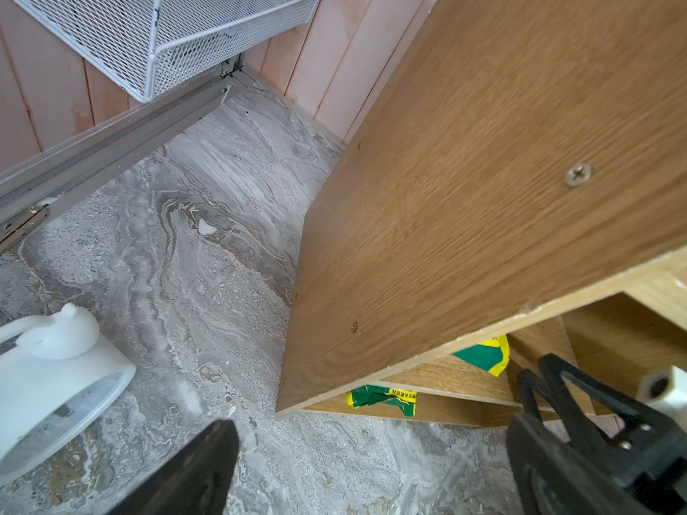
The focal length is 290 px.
**Question:** Would you say the yellow-and-green fertilizer bag near (487, 355) is left or right of the gripper?
**Answer:** Right, that's it.

**Question:** Would the hand remain short of the yellow-and-green fertilizer bag near (487, 355) following a 22 cm forward move along its axis? Write 1 for yes and 0 for no.
**Answer:** 0

